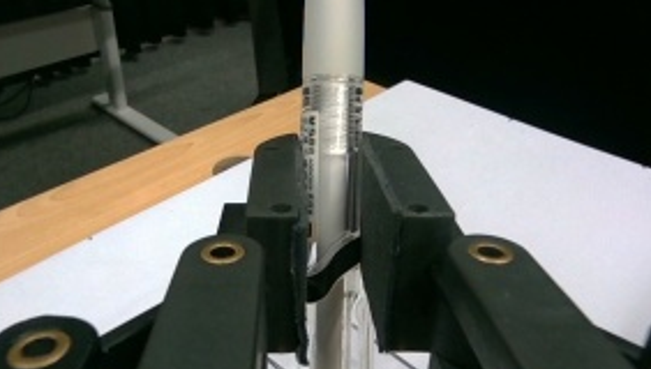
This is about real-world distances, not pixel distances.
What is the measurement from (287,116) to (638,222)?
329mm

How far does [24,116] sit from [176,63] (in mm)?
733

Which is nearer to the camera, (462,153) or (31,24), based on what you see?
(462,153)

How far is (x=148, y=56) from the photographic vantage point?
7.700ft

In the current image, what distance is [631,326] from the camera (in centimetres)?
31.1

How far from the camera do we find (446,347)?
0.081 m

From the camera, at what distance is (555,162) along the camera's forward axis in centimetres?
46.2

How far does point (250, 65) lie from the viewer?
2301mm

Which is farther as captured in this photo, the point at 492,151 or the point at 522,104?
the point at 522,104

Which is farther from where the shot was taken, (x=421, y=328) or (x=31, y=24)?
(x=31, y=24)

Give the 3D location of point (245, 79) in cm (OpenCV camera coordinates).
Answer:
(-35.0, -45.8, 217.9)

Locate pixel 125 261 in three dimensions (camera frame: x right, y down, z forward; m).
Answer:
(-0.131, 0.051, 0.319)

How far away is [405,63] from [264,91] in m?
0.651

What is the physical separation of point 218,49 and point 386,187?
2537 mm

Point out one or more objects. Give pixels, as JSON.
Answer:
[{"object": "pen", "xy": [335, 51]}]

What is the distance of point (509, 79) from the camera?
86.1 cm

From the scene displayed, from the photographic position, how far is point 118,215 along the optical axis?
0.378 meters

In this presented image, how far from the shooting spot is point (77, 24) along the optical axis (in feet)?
5.155
